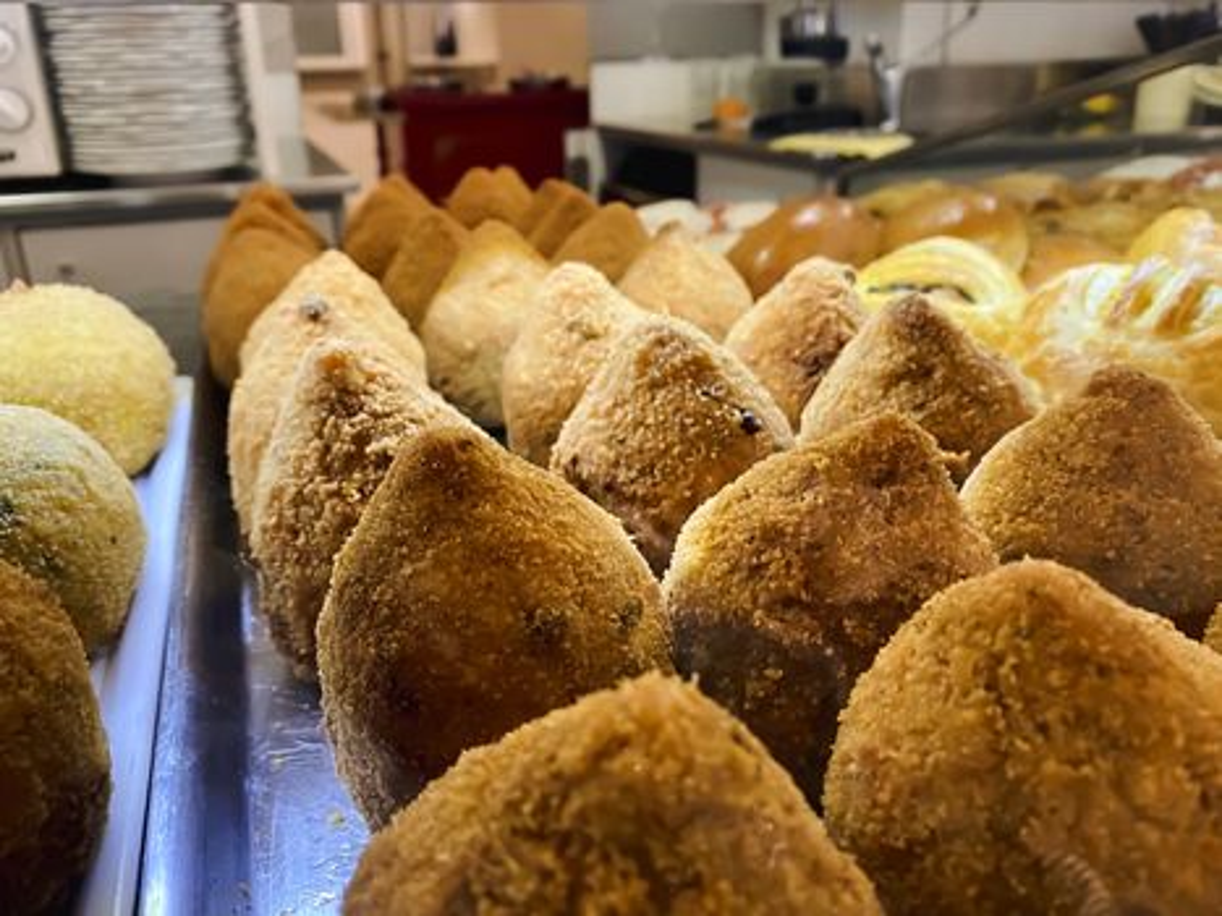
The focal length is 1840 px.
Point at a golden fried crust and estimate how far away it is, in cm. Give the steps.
Location: (472, 611)
Edges: (336, 757), (582, 501)
Apparent size = √((582 − 336)² + (757 − 501)²) = 355 px
Real size ≈ 8.9 cm
Distance = focal length × real size / apparent size = 1840 × 8.9 / 355 = 46.1 cm
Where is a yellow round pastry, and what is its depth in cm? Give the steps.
Location: (948, 283)
Edges: (870, 265), (1021, 302)
Apparent size = √((1021 − 870)² + (302 − 265)²) = 155 px
Real size ≈ 6.4 cm
Distance = focal length × real size / apparent size = 1840 × 6.4 / 155 = 76.0 cm
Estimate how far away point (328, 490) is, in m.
0.544
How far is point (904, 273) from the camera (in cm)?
77.2
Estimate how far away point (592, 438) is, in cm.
57.2
